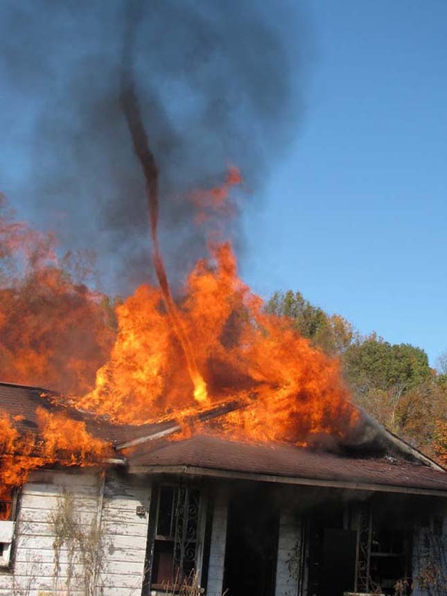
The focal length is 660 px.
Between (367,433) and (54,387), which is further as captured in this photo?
(54,387)

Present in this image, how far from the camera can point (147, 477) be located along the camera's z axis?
11.7 metres

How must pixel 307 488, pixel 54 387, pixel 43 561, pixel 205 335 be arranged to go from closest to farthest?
pixel 43 561 → pixel 307 488 → pixel 205 335 → pixel 54 387

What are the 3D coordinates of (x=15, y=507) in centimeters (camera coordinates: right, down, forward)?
(-339, 342, 1083)

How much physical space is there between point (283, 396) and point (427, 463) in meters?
4.13

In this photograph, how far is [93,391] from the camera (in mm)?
14008

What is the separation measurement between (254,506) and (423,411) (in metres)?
27.4

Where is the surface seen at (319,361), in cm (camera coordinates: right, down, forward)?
(202, 133, 1391)

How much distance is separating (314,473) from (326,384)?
2895mm

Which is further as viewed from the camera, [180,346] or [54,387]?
[54,387]

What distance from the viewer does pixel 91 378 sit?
65.1 ft

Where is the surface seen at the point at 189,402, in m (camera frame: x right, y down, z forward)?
(-0.71, 2.19, 13.83)

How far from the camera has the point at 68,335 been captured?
23.1 m

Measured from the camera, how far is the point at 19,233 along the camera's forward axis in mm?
23578

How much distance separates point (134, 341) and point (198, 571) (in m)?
5.01

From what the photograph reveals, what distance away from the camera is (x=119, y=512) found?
37.4 ft

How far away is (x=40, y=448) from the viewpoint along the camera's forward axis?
1081cm

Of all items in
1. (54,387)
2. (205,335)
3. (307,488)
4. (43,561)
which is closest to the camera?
(43,561)

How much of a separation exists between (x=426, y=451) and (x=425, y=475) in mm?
22876

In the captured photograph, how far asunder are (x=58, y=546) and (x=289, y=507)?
4.47m

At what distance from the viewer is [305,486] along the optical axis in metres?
12.7

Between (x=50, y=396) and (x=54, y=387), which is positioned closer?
(x=50, y=396)

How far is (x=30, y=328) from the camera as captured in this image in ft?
79.4
